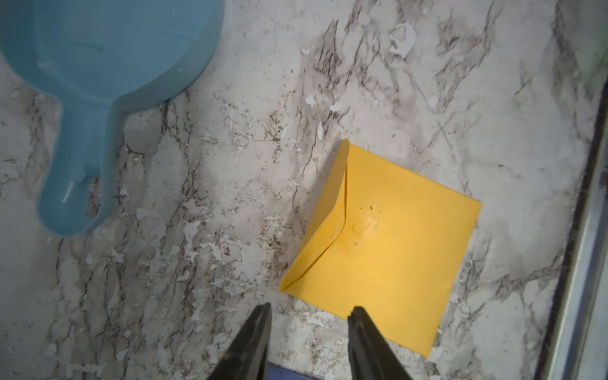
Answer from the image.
How far must the jaws travel forward to reach the level of the yellow envelope? Reply in plain English.
=> The yellow envelope is 5.5 centimetres ahead.
left or right for the yellow envelope
Reply in plain English.
=> Right, no doubt.
